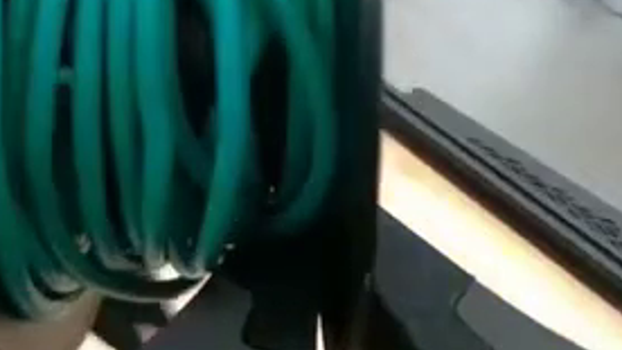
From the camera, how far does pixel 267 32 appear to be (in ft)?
0.293

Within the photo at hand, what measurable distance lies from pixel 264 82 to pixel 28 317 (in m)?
0.046

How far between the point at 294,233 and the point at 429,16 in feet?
6.877

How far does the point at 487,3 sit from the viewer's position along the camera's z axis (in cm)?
222.8

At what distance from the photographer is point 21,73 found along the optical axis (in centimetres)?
8.6

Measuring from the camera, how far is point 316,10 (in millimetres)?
88

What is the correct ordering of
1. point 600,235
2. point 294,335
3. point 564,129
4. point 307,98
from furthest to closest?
point 564,129, point 600,235, point 307,98, point 294,335

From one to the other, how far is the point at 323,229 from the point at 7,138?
40 millimetres

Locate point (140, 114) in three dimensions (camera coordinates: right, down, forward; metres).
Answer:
(-0.021, -0.007, 0.088)

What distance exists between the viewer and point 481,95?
1.873 metres

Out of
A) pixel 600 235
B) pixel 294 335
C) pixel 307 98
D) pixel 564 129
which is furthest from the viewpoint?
pixel 564 129

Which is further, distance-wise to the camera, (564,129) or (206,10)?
(564,129)

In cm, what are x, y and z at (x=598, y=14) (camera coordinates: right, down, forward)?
(89.9, -50.7, 232.3)

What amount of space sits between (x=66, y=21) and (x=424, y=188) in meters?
0.395

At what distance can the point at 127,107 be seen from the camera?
0.284 ft

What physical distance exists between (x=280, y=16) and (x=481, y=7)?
2.223 m

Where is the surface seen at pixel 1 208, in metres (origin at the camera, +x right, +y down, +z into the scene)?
(-0.038, 0.004, 0.088)

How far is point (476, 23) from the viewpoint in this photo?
6.978ft

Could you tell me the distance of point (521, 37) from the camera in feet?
6.976

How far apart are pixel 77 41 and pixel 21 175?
0.019 m

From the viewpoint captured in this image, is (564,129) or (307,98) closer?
(307,98)

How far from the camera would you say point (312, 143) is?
3.51 inches
